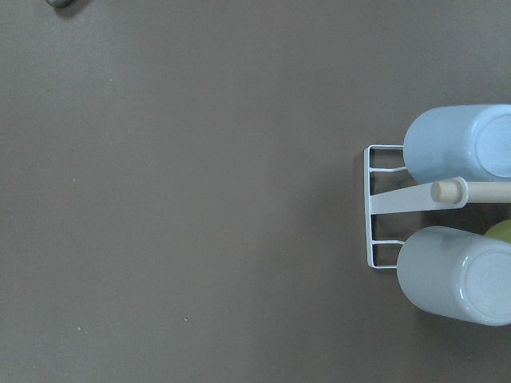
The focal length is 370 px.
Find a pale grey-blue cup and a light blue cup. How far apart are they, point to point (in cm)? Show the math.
Pale grey-blue cup: pixel (455, 275), depth ≈ 25.7 cm
Light blue cup: pixel (459, 144), depth ≈ 26.8 cm
Difference in the image plane ≈ 9.3 cm
Depth difference = 26.8 − 25.7 = 1.1 cm
Straight-line distance = √(difference in the image plane² + depth difference²) = √(9.3² + 1.1²) = 9.4 cm
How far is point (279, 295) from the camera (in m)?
0.393
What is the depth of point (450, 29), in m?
0.429
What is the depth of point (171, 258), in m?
0.392
